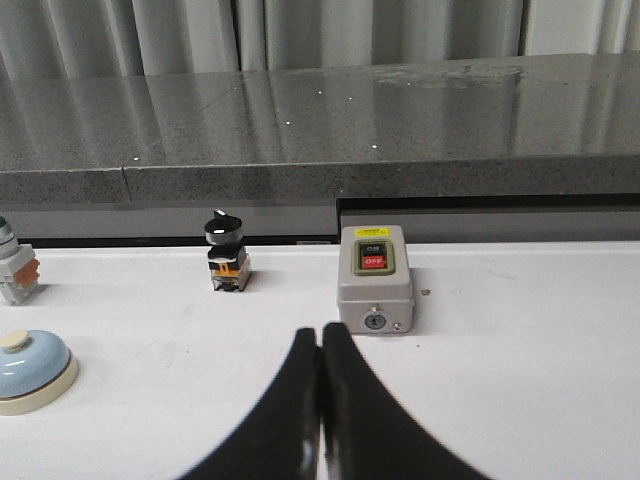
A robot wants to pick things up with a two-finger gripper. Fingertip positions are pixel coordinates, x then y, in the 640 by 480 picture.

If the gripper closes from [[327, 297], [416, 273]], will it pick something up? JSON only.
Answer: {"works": true}

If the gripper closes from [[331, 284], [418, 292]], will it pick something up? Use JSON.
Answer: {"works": true}

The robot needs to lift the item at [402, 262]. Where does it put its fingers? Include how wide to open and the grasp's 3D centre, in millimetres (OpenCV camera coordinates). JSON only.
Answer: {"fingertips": [[328, 280], [419, 280]], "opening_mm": 79, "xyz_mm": [49, 45, 429]}

